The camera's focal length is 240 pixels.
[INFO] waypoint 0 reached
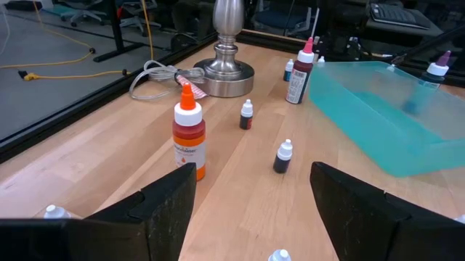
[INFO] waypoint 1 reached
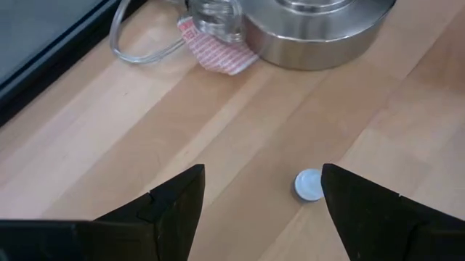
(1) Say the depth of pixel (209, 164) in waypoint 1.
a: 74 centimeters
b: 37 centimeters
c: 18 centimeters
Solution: c: 18 centimeters
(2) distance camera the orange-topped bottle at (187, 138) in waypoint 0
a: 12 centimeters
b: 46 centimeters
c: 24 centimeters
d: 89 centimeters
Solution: c: 24 centimeters
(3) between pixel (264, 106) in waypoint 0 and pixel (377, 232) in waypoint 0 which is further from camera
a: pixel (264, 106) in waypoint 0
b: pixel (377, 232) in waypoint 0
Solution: a: pixel (264, 106) in waypoint 0
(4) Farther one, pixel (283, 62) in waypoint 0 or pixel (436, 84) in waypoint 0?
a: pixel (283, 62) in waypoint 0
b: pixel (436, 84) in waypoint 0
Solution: a: pixel (283, 62) in waypoint 0
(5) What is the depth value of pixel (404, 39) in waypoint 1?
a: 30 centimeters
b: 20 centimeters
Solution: b: 20 centimeters
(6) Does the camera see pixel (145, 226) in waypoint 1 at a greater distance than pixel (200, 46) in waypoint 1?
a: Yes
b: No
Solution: b: No
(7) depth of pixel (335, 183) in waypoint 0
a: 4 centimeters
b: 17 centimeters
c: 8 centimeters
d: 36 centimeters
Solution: c: 8 centimeters
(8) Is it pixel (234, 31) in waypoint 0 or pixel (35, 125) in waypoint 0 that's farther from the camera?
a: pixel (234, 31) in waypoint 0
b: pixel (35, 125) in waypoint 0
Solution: a: pixel (234, 31) in waypoint 0
